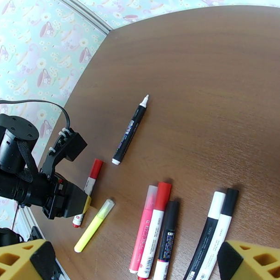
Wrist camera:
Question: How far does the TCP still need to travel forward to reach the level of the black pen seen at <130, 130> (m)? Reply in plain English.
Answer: Moving straight along its axis, the tool tip reaches the level of the black pen seen at <130, 130> after 0.261 metres.

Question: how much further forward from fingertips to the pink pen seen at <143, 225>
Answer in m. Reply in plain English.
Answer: For the fingertips to be even with the pink pen seen at <143, 225>, the arm must advance 0.127 metres.

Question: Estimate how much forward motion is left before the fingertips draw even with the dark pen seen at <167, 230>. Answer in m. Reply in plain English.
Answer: Depth-wise, along the approach, the dark pen seen at <167, 230> lies in front of the fingers by 0.105 metres.

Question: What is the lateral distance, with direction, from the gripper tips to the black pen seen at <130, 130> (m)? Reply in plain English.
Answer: The arm's lateral step to align the jaws with the black pen seen at <130, 130> is 0.022 metres to the left.

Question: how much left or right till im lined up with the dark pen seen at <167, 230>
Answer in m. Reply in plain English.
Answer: The lateral shift required before the jaws line up with the dark pen seen at <167, 230> is 0.031 metres to the right.

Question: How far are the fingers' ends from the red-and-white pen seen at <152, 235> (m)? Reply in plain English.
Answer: From the end effector fingertips to the red-and-white pen seen at <152, 235> it is 0.164 metres.

